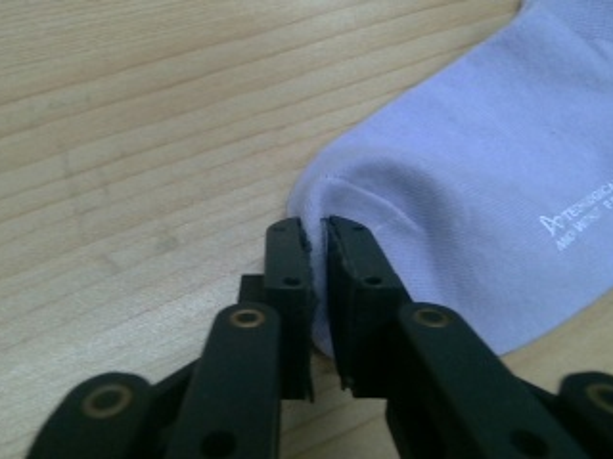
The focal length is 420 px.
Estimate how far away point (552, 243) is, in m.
0.099
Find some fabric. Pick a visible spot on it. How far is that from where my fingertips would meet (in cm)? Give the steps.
Where the fingertips would meet: at (307, 257), depth ≈ 11.4 cm
Fabric: at (504, 176), depth ≈ 10.8 cm
Forward = object depth - fingertip depth = 10.8 - 11.4 = -0.6 cm
Right of the fingertips ≈ 5.1 cm
Down from the fingertips ≈ -2.1 cm
Straight-line distance = sqrt(forward^2 + right^2 + down^2) = sqrt((-0.6)^2 + 5.1^2 + (-2.1)^2) = 5.5 cm
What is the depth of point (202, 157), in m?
0.123
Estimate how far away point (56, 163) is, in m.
0.119
